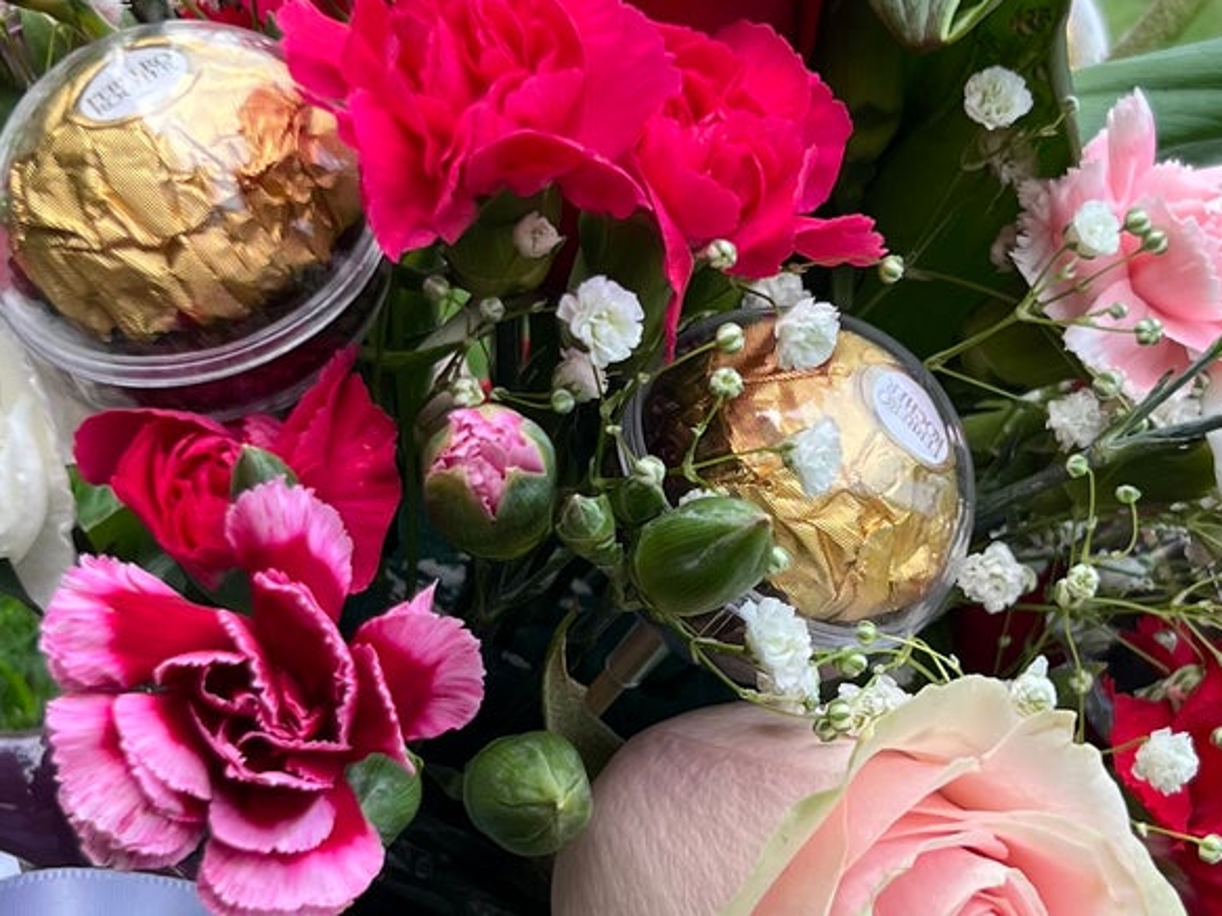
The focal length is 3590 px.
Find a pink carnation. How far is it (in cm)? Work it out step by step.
Pixel: (246, 715)
Edges: (68, 816), (432, 606)
Span in the image = sqrt((432 - 68)**2 + (816 - 606)**2) = 420 px
True span ~ 3.4 cm
Distance = focal length * true span / span in the image = 3590 * 3.4 / 420 = 29.1 cm
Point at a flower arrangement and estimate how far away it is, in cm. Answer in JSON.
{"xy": [617, 384], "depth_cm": 31.8}
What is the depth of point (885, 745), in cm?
30.2
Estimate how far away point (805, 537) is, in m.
0.316
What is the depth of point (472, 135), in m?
0.292
